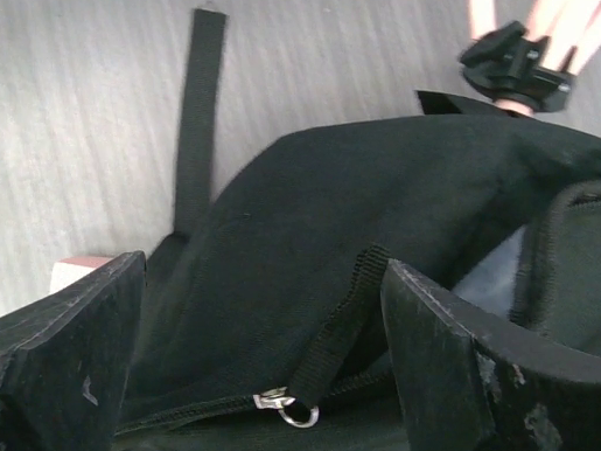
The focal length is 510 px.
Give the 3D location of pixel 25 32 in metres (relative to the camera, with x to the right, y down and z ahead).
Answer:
(-0.193, -0.135, 0.336)

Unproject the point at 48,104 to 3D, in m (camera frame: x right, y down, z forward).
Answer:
(-0.175, -0.084, 0.337)

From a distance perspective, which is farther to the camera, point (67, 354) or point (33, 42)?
point (33, 42)

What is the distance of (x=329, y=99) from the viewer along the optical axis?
14.49 inches

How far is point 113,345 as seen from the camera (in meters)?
0.120

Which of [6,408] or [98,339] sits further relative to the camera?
[98,339]

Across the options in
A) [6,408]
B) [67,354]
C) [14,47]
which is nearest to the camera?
[6,408]

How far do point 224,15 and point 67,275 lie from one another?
209 mm

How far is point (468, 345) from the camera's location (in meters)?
0.087

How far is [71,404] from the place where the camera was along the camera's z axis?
95 mm

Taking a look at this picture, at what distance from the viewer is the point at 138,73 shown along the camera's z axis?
0.347 m

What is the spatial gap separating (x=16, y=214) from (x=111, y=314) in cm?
26.3

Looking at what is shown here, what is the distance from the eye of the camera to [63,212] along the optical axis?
1.108 ft

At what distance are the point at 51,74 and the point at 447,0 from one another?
29.6 cm

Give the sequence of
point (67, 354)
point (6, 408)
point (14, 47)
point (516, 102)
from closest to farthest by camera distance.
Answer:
point (6, 408), point (67, 354), point (516, 102), point (14, 47)

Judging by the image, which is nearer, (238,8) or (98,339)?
(98,339)

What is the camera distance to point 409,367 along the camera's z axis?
0.400 ft

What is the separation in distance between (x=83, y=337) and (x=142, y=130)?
0.270m

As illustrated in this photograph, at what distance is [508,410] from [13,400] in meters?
0.072

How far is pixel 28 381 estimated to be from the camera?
78 millimetres

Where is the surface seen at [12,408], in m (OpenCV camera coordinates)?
(-0.043, 0.027, 0.073)

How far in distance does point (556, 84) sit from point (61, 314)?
10.03 inches

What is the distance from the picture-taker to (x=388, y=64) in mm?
375
